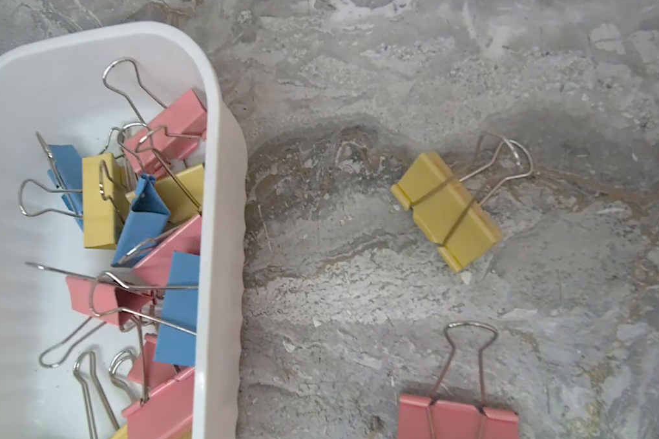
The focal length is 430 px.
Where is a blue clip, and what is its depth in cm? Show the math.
Pixel: (148, 211)
Edge pixels: (130, 266), (156, 191)
Apparent span = sqrt((156 - 130)^2 + (266 - 191)^2) = 79 px
Real span ≈ 4.1 cm
Depth = focal length * real span / apparent span = 430 * 4.1 / 79 = 22.3 cm
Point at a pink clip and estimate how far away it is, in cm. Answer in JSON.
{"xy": [157, 418], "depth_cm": 22.0}
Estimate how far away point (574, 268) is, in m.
0.198
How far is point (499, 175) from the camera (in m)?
0.212
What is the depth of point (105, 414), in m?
0.259
